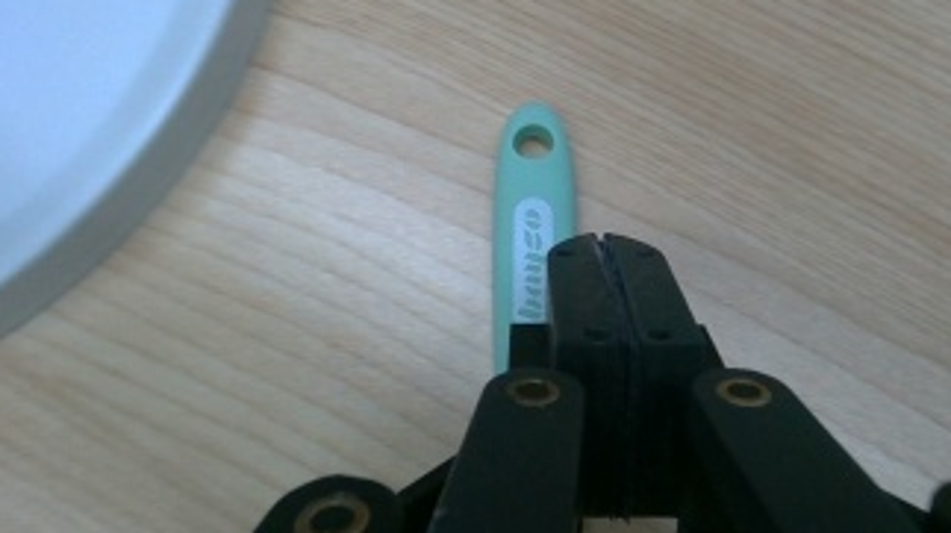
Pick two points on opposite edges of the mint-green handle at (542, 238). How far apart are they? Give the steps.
Physical size ~ 1.4 cm
Edges: (496, 238), (569, 238)
Size in pixels = 569 - 496 = 73 px
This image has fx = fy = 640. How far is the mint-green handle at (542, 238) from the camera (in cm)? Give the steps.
Distance = focal length * physical size / size in pixels = 640 * 1.4 / 73 = 12.3 cm
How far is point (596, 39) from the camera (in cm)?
13.6
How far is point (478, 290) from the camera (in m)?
0.120
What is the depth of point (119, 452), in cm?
11.4
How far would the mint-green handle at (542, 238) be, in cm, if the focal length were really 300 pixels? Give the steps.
Distance = focal length * physical size / size in pixels = 300 * 1.4 / 73 = 5.8 cm
